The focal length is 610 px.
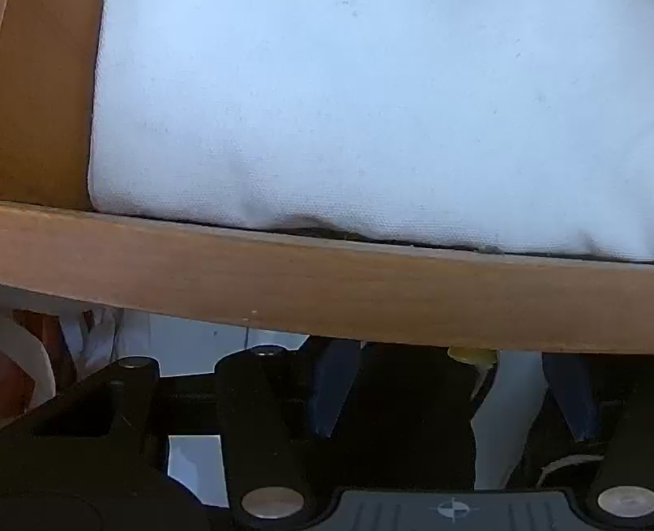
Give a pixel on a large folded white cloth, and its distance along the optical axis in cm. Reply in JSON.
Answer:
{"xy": [448, 17], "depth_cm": 19.6}

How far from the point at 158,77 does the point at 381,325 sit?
145mm

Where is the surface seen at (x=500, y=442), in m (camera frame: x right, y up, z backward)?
(0.147, -0.161, -0.509)

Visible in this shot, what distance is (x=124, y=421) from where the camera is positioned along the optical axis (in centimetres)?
8.3

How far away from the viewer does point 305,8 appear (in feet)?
0.640

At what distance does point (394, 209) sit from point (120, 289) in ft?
0.390

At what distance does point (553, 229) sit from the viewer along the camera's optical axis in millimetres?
199

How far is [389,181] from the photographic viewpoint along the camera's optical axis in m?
0.200

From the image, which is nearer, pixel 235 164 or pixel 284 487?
pixel 284 487

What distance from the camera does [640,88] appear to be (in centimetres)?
19.2

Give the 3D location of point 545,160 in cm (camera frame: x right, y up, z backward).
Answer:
(7.6, 3.6, -19.8)

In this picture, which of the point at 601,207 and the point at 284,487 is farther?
the point at 601,207

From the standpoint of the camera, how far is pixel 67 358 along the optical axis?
18.90 inches

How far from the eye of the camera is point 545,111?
19.8 cm

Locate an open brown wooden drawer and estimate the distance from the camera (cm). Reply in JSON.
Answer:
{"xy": [416, 283], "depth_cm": 9.2}

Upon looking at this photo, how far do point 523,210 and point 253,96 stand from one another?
0.331 ft

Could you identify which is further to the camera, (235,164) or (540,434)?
(540,434)

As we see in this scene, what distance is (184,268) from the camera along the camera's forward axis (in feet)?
0.325
